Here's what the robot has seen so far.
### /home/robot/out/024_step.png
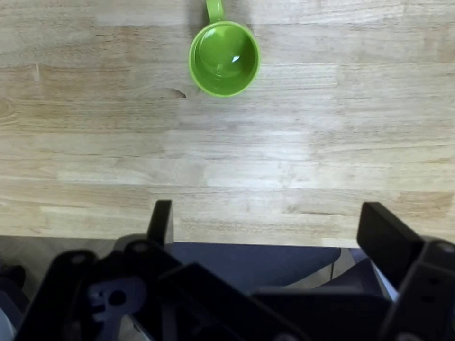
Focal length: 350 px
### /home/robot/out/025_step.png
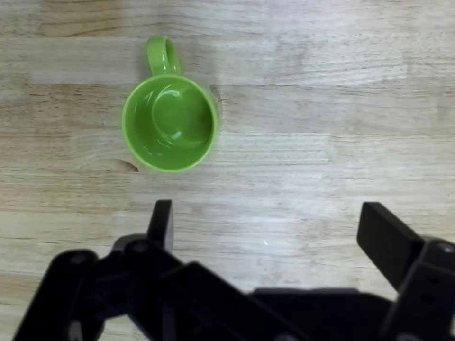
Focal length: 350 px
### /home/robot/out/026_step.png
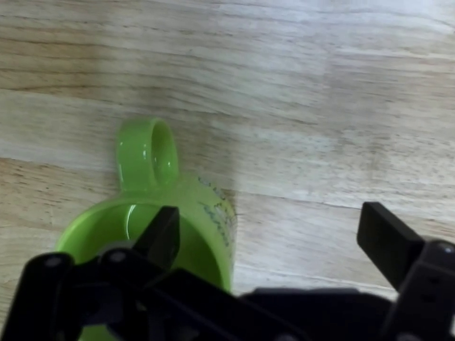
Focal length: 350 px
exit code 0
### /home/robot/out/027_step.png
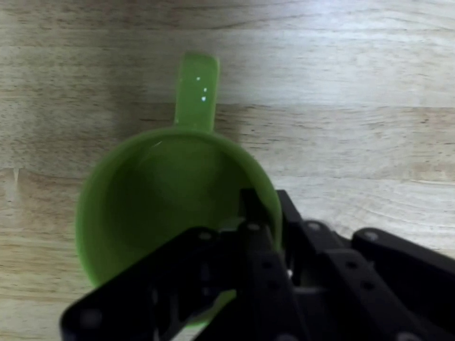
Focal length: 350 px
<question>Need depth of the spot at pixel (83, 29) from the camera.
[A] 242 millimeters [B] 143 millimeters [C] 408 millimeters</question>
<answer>A</answer>
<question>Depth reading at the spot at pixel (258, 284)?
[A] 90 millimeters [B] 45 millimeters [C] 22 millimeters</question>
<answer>A</answer>
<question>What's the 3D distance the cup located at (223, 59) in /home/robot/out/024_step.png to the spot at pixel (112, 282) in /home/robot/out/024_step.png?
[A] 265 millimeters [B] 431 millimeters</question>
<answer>B</answer>
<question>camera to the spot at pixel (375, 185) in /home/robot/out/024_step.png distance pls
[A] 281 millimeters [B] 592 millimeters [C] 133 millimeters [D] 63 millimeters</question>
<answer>B</answer>
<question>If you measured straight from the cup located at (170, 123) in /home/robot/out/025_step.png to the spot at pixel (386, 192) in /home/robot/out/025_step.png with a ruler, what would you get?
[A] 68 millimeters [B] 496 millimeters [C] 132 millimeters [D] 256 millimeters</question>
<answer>D</answer>
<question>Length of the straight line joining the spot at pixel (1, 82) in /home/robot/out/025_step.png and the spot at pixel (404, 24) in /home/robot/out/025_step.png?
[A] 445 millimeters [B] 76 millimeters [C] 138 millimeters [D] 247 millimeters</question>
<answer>A</answer>
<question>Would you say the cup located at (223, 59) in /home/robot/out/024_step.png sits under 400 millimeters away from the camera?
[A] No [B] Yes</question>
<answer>A</answer>
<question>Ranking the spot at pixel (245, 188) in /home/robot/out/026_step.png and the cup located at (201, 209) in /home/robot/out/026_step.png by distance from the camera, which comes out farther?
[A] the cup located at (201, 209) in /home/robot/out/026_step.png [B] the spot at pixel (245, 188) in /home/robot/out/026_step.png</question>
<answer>B</answer>
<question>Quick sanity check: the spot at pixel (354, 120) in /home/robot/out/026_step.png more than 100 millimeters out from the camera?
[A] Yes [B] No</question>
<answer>A</answer>
